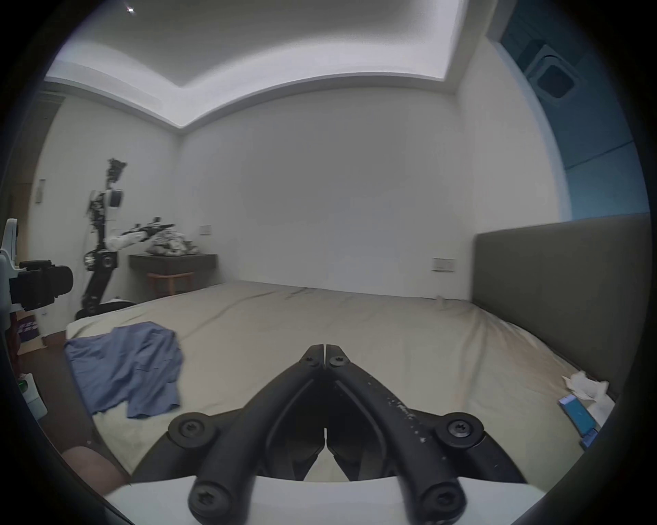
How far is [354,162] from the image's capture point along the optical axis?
1374 mm

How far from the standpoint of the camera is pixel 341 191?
1415mm

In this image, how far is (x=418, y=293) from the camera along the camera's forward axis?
4.418 ft

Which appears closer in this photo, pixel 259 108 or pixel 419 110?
pixel 419 110

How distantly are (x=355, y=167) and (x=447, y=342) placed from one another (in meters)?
1.319

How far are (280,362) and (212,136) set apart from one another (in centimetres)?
238.9

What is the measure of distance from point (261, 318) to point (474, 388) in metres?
0.875

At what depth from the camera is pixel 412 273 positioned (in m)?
1.348

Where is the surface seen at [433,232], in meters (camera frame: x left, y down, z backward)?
(-0.772, -0.228, -1.290)

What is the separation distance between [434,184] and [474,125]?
2.111 ft

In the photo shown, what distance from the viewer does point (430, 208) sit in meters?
1.280

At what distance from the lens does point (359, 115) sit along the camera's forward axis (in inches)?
52.15

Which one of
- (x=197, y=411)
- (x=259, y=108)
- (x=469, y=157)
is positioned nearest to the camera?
(x=197, y=411)

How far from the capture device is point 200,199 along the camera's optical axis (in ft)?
5.676

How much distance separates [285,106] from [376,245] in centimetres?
159.4

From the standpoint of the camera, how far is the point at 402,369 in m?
0.488

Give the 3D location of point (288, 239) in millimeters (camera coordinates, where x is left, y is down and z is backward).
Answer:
(319, -191, -1535)

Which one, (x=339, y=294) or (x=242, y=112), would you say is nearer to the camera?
(x=339, y=294)

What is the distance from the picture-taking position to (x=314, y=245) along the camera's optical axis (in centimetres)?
149.2

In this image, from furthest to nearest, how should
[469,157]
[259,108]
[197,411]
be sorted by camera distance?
[259,108] > [469,157] > [197,411]

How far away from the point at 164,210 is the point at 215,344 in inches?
90.82

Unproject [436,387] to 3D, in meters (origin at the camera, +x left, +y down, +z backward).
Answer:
(-0.281, 0.324, -0.387)

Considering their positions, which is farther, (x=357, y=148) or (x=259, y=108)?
(x=259, y=108)
